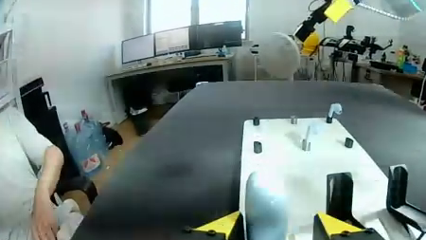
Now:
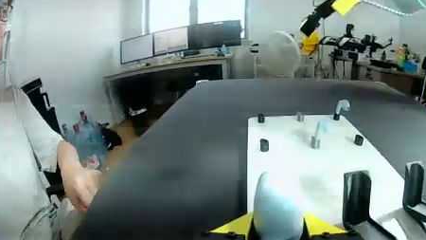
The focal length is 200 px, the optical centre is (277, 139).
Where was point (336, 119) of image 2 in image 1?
[329, 122]
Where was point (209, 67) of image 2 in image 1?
[210, 68]
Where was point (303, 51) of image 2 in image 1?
[303, 52]
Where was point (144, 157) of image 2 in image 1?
[145, 158]
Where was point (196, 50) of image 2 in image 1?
[197, 51]
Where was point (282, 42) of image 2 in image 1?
[282, 43]
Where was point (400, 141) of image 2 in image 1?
[391, 144]
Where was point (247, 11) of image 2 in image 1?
[248, 12]
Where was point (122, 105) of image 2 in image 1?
[123, 105]
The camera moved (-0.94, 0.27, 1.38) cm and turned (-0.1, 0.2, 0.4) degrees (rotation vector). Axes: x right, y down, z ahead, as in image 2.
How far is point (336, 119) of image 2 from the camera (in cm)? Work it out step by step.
Same point in image 1: (329, 122)
Lens distortion: small
With the camera's turn undone = (329, 122) rotated by (0.1, -0.2, -0.4) degrees = (328, 121)
Parallax in x = 328 - 336 = -8 px, too small to triangulate
Depth by eye ≈ 30.9 cm
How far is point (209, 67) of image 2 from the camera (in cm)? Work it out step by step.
Same point in image 1: (210, 68)
Lens distortion: too large to triangulate
Depth by eye ≈ 208.7 cm
